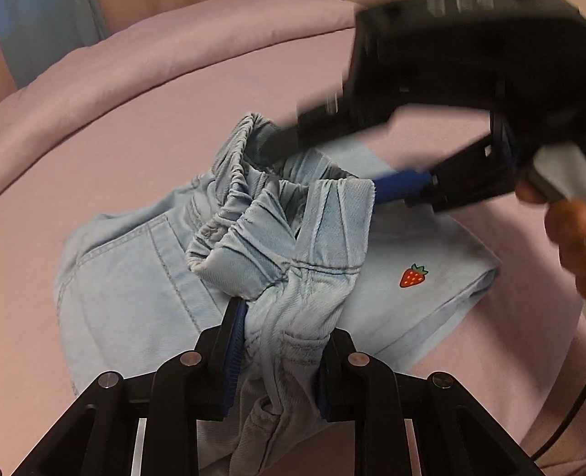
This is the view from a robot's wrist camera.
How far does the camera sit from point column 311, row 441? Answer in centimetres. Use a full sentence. Point column 311, row 441 appears at a camera distance of 10.6 centimetres.
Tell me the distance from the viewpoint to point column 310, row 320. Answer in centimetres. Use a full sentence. In camera coordinates, point column 310, row 320 has a depth of 9.7 centimetres.
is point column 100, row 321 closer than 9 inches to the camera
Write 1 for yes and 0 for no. 1
